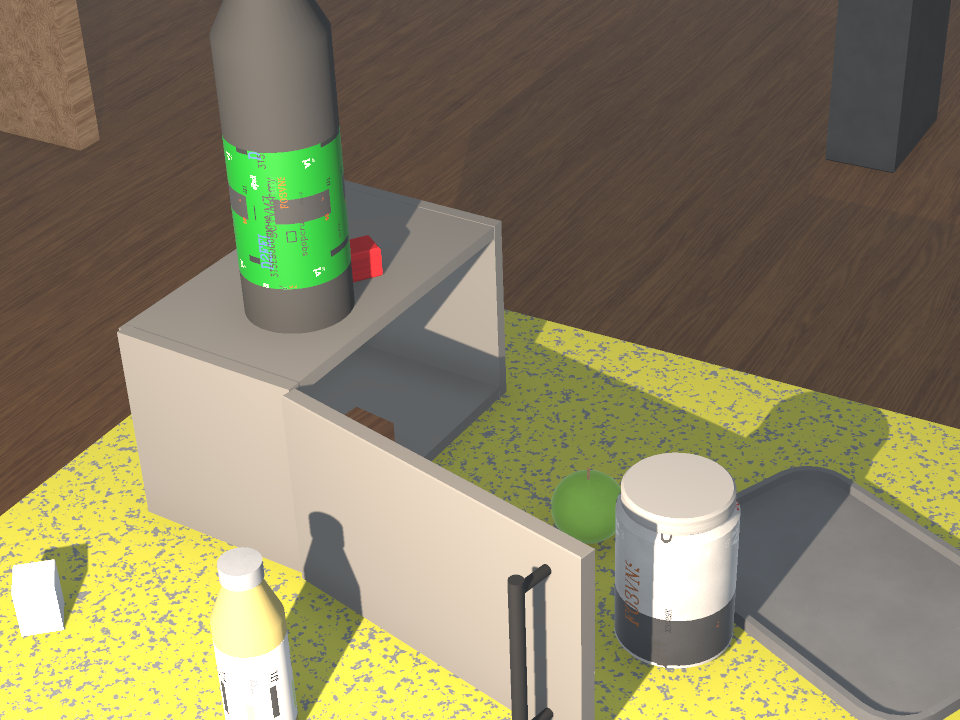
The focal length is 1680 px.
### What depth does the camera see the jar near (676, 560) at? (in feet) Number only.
3.8

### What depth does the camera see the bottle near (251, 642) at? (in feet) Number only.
3.7

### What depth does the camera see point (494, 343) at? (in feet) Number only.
5.0

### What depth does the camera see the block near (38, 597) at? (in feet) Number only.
4.2

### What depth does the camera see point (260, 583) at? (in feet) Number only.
3.7

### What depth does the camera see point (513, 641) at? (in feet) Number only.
3.6

